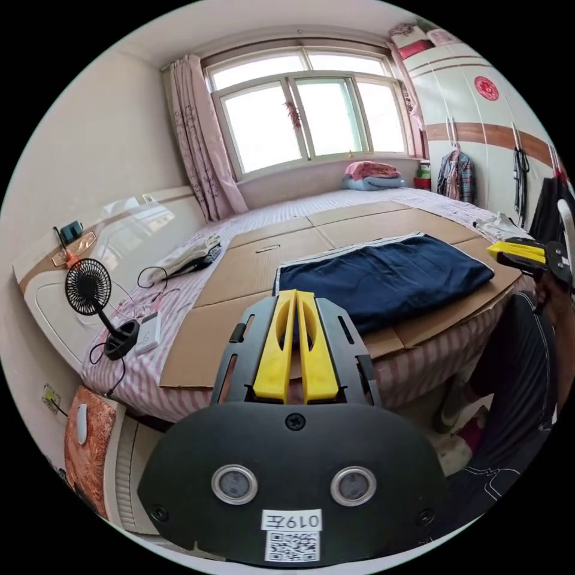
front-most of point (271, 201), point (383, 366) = Point (383, 366)
